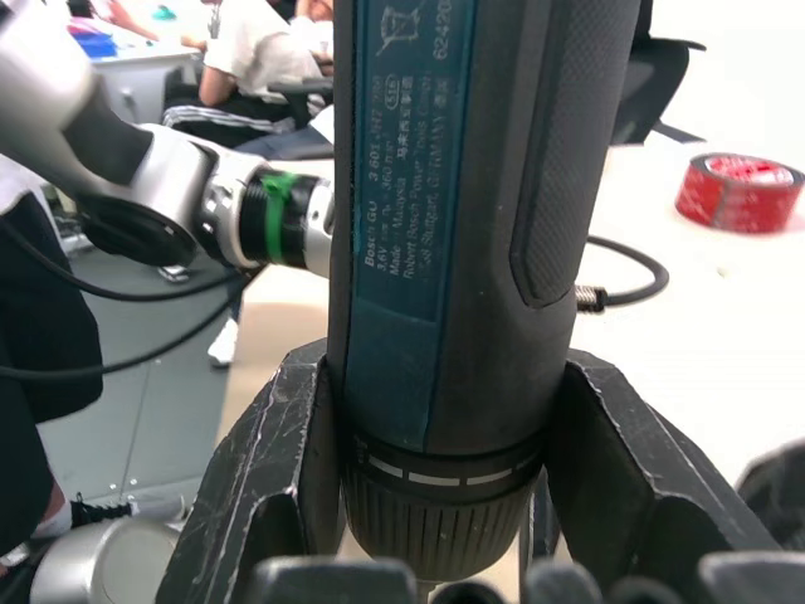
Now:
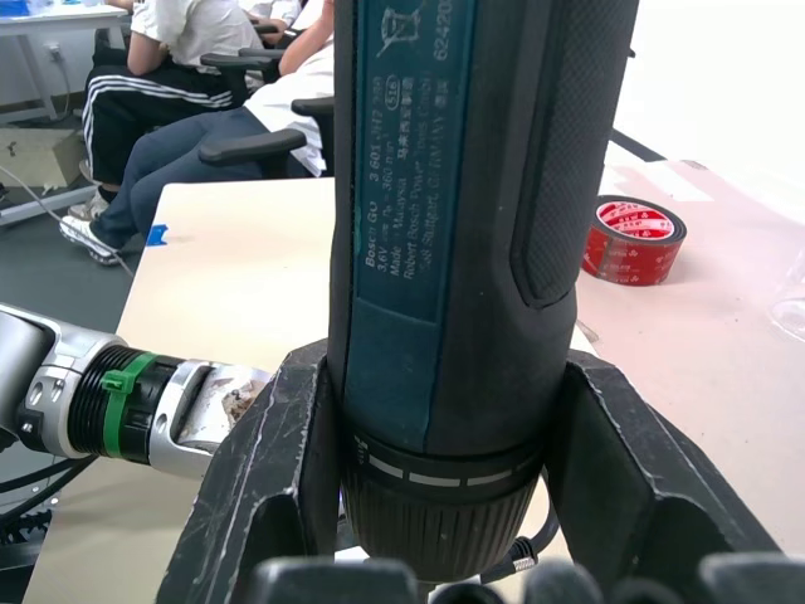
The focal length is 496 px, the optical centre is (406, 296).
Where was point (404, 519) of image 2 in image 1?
on the gripper
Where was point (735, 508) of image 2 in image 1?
on the gripper
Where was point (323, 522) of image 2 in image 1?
on the gripper
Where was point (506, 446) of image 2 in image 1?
on the gripper
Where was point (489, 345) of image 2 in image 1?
on the gripper
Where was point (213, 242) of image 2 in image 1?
hidden
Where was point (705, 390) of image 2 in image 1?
out of view
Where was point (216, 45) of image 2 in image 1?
[281, 76]
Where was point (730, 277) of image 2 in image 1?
out of view
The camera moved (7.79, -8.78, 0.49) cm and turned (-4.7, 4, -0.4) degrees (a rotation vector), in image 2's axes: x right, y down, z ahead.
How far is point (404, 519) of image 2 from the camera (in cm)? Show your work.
Match in image 1: it moves with the camera, so can't triangulate
Depth: about 7.9 cm
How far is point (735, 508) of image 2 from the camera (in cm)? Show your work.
Match in image 1: it moves with the camera, so can't triangulate
Depth: about 5.7 cm
